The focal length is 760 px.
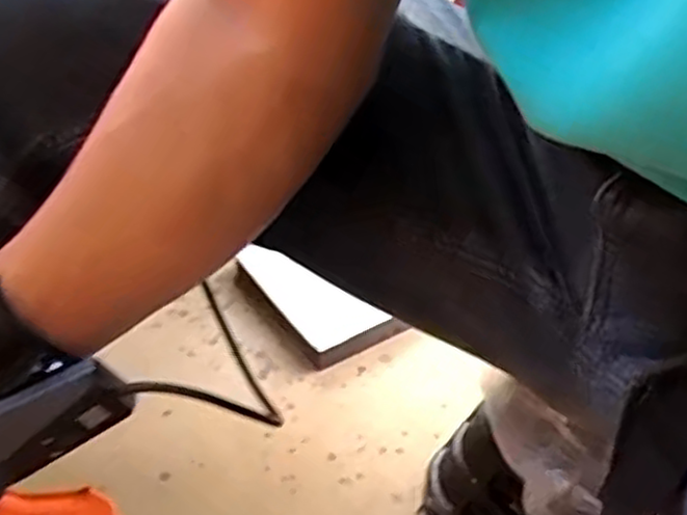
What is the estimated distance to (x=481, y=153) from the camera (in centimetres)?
35.9

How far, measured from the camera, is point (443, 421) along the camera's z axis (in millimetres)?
694

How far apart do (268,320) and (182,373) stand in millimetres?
100

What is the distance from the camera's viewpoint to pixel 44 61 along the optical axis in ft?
1.275

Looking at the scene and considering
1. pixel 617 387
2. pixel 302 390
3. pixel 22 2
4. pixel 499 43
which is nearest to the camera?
pixel 499 43

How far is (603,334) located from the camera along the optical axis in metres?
0.307

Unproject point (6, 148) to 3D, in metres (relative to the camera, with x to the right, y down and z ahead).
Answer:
(-0.184, -0.059, 0.422)

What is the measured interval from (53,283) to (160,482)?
0.362 m

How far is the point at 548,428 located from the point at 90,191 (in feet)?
0.926

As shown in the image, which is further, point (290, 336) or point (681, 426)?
point (290, 336)

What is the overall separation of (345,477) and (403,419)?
0.258ft

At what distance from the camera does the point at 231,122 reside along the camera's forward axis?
1.028ft

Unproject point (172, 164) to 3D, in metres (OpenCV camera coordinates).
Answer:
(-0.071, -0.039, 0.319)

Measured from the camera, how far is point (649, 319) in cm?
26.9

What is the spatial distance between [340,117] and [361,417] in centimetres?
42.4

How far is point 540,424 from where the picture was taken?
17.41 inches

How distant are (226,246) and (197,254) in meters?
0.014

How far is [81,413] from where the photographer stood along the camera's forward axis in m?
0.344

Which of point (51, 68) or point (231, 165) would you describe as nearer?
point (231, 165)

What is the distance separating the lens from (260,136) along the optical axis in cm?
32.1

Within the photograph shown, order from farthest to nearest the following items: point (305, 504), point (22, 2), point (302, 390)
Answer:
point (302, 390)
point (305, 504)
point (22, 2)

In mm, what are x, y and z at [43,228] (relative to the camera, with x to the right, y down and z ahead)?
(-138, -13, 355)

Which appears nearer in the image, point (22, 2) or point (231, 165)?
point (231, 165)
